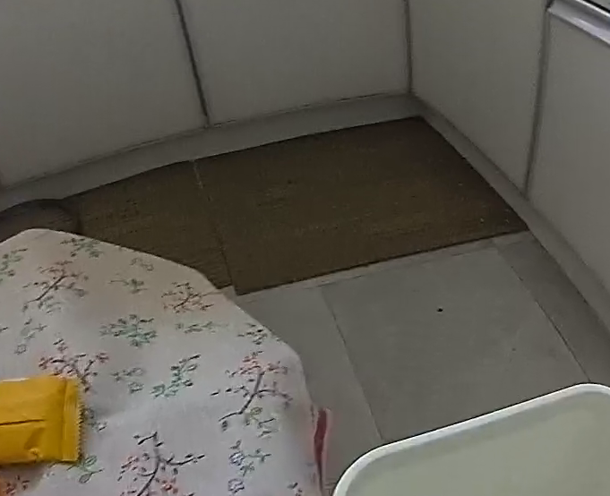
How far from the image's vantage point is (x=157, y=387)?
36.8 cm

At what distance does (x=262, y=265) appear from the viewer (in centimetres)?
81.8

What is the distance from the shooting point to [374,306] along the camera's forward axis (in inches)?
29.25

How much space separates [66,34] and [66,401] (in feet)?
2.284

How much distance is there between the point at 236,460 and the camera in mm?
300

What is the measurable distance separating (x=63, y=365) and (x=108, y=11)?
661mm

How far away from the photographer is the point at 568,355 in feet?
2.180

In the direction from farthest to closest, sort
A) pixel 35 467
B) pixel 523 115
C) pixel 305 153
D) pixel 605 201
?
pixel 305 153
pixel 523 115
pixel 605 201
pixel 35 467

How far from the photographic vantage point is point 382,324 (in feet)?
2.357

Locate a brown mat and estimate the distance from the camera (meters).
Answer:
[335,200], 0.925 meters

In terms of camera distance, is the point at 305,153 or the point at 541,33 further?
the point at 305,153

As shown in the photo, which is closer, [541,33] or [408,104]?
[541,33]

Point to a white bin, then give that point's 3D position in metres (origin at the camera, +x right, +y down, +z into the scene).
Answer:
[541, 460], at (0.174, 0.136, 0.346)

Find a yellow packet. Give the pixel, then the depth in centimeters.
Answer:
(1,422), 30.0 centimeters

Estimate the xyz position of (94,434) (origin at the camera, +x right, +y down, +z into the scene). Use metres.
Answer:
(-0.132, 0.117, 0.317)

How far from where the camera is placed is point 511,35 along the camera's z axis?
2.256 feet

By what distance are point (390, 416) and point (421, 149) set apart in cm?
58.5

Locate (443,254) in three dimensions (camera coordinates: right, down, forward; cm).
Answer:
(20.9, 0.3, 81.6)

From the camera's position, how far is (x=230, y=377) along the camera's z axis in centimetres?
36.1

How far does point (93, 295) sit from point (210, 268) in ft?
1.239
